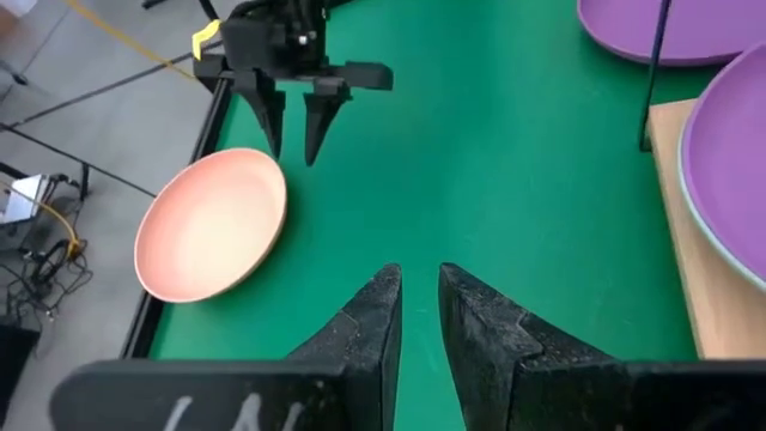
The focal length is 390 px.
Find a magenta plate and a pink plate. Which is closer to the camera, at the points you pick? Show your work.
Magenta plate: pixel (716, 28), depth ~ 32.4 cm
Pink plate: pixel (211, 225), depth ~ 46.7 cm
Compare the depths: 32.4 < 46.7
Answer: magenta plate
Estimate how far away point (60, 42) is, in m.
4.194
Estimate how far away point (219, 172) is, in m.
0.480
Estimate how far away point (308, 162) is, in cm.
37.5
